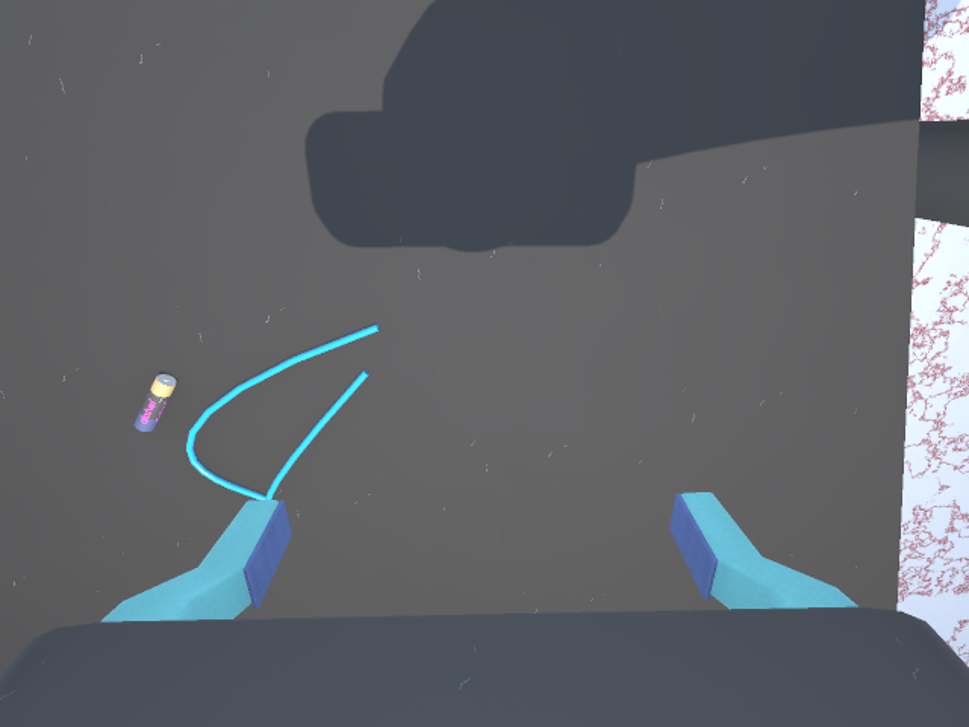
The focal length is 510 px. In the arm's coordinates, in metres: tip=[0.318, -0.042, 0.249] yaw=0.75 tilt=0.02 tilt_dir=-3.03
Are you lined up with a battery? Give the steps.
Battery: at (155, 403)
Where the gripper would land: (482, 279)
Gap right in the image ≈ -0.256 m
Gap up in the image ≈ -0.093 m
Image right, in the arm's axes = (cos(yaw), sin(yaw)) = (cos(0.75), sin(0.75)) = (0.732, 0.682)
Image up, in the arm's axes = (-sin(yaw), cos(yaw)) = (-0.682, 0.732)
Move = gap right × image right + gap up × image up = -0.256 × (0.732, 0.682) + (-0.093) × (-0.682, 0.732) = (-0.124, -0.243) m
Goal = tip + move = (0.318, -0.042) + (-0.124, -0.243) = (0.194, -0.285) m
Distance to move = √((-0.124)² + (-0.243)²) = 0.273 m
Lined up (within 0.02 m)? 0.273 ≥ 0.02, so no
